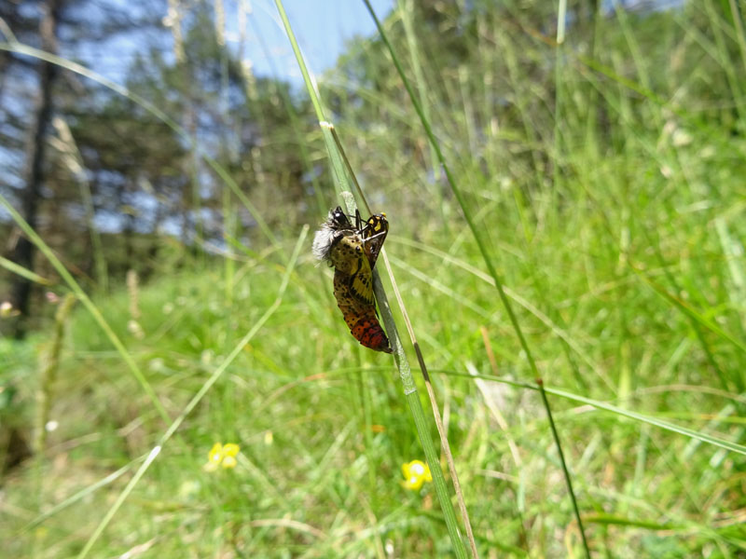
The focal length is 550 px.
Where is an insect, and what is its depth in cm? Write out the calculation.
Pixel: (354, 271)
Edge pixels: (338, 206), (369, 347)
Size in pixels = √((369 - 338)² + (347 - 206)²) = 144 px
Real size ≈ 2.1 cm
Distance = focal length · real size / size in pixels = 550 · 2.1 / 144 = 8.0 cm
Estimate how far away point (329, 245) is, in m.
0.079
